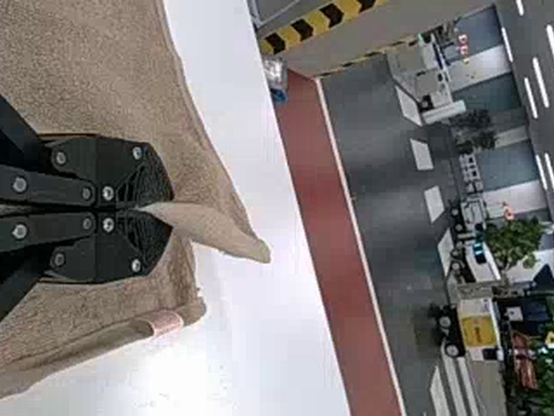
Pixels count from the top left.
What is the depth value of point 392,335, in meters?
3.310 meters.

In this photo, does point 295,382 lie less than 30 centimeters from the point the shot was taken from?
Nope.

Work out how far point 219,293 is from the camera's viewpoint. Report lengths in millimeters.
369 millimeters.

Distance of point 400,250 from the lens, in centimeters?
416.1 centimeters.

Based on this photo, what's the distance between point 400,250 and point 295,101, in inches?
89.5 inches.

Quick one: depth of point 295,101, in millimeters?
2750 millimeters.

